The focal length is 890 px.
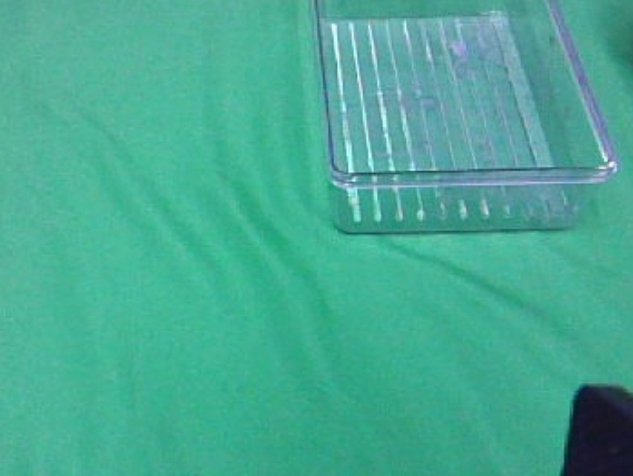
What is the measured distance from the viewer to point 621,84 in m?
0.540

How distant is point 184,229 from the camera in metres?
0.460

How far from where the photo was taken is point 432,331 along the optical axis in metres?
0.428

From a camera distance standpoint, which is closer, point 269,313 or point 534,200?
point 269,313

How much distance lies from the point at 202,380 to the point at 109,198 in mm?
123

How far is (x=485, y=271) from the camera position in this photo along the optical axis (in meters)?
0.452

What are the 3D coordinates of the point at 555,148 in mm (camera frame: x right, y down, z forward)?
(130, -49, 506)

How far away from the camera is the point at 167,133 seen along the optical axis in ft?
1.652

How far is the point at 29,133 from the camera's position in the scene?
0.499 meters

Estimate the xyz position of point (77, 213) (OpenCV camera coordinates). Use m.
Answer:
(-0.127, -0.013, 0.464)

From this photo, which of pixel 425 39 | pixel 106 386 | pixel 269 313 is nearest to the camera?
pixel 106 386

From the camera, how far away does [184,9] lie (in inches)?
22.56

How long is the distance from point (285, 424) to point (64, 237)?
0.154 meters

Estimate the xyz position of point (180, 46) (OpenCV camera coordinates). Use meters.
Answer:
(-0.085, -0.120, 0.551)

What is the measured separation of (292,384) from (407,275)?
8.4 centimetres

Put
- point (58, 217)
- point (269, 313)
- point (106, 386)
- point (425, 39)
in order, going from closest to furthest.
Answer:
point (106, 386)
point (269, 313)
point (58, 217)
point (425, 39)

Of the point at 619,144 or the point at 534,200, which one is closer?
the point at 534,200

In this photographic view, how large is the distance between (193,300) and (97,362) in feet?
0.181

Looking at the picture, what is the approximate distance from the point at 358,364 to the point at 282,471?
6.3 centimetres

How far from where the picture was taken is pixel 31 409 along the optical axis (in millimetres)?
392

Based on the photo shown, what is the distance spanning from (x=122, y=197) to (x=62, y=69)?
11.3 cm

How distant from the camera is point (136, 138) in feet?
1.639
